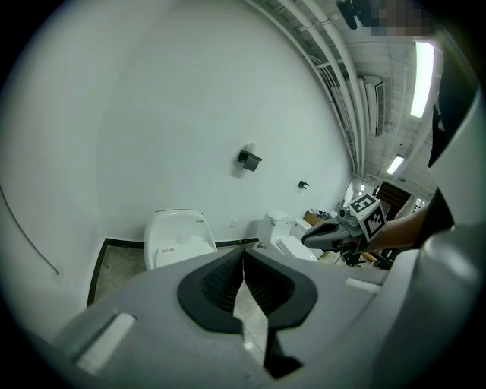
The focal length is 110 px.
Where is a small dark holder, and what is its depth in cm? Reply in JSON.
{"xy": [248, 159], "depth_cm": 92.5}
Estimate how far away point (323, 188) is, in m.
2.263
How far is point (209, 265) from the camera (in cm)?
7.1
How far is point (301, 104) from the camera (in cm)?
107.8
